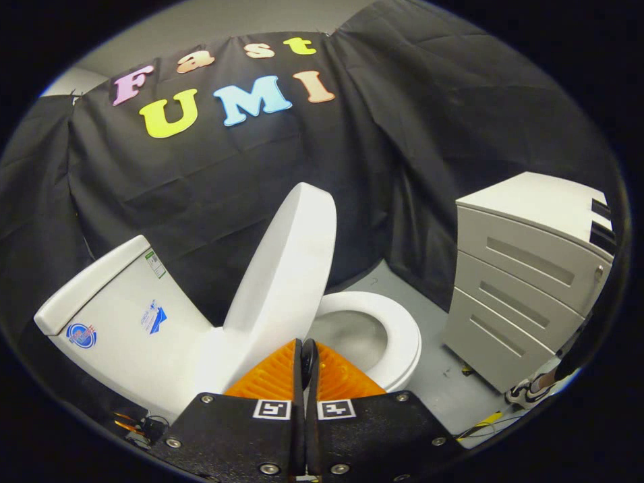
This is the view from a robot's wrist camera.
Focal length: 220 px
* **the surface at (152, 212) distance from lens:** 79.8 cm
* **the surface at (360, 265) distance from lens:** 139.8 cm
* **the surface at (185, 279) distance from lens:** 97.1 cm
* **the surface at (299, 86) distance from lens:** 86.3 cm
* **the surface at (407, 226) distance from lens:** 122.1 cm
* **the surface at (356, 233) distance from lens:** 128.9 cm
